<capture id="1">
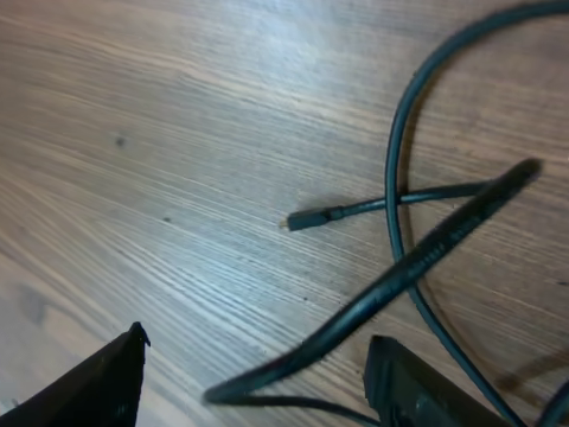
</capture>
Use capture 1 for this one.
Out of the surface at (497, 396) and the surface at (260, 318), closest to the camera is the surface at (497, 396).
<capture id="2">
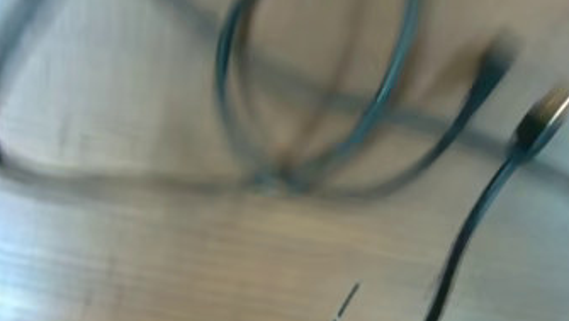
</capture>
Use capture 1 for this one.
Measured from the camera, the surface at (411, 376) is 73 mm away.
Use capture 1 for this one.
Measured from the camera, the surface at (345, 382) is 229 mm away.
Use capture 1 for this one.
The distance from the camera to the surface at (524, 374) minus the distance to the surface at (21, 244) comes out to -164 mm.
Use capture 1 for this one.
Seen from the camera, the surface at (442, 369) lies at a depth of 203 mm.
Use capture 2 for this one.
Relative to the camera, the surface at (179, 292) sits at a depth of 297 mm.
